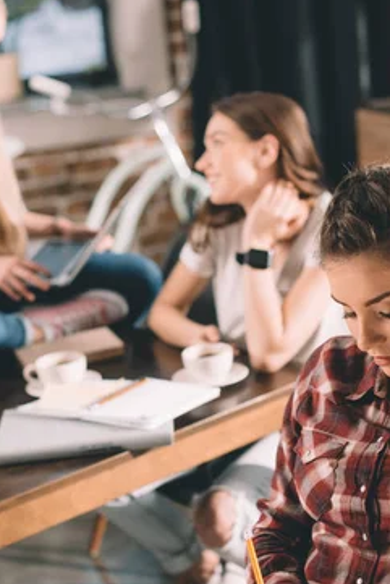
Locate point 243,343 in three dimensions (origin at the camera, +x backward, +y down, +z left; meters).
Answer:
(-2.13, 0.10, -0.09)

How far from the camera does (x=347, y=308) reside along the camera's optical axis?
52.8 inches

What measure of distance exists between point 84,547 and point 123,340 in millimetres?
809

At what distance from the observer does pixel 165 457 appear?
5.62ft

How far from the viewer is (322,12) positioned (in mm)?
3811

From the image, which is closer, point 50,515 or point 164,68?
point 50,515

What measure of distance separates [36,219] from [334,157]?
139cm

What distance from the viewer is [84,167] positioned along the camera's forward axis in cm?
433

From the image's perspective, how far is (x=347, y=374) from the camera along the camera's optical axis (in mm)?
1425

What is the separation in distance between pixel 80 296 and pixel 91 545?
27.0 inches

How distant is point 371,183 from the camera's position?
132 centimetres

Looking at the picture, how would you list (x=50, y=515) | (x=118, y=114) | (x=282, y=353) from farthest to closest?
(x=118, y=114) → (x=282, y=353) → (x=50, y=515)

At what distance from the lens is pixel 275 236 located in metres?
2.08

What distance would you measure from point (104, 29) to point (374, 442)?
3.36m

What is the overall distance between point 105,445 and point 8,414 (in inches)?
8.6

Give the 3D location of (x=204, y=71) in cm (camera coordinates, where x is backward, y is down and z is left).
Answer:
(-425, -81, -4)

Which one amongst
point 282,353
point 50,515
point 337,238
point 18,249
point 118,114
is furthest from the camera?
point 118,114

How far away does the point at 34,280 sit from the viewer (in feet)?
7.77

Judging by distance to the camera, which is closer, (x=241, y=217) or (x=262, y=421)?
(x=262, y=421)

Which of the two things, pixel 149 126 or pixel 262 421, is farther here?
pixel 149 126

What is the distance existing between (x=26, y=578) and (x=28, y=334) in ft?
2.43

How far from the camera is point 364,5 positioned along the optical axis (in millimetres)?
3741

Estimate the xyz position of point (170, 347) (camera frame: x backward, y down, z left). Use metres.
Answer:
(-2.13, 0.10, 0.05)
